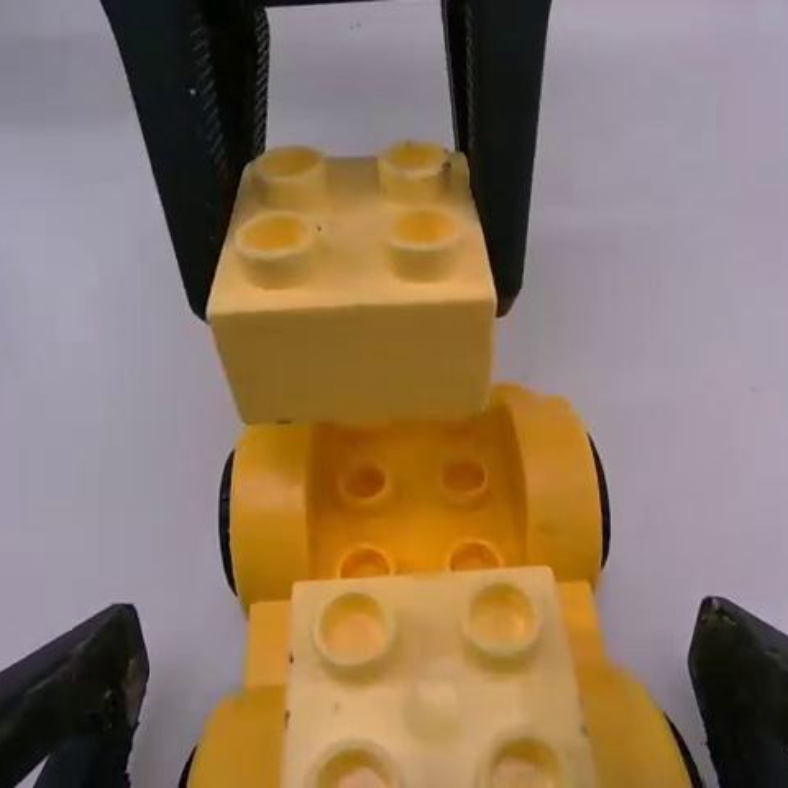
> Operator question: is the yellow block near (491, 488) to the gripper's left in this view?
No
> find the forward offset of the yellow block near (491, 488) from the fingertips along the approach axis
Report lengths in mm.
16
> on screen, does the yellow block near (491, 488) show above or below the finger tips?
Above
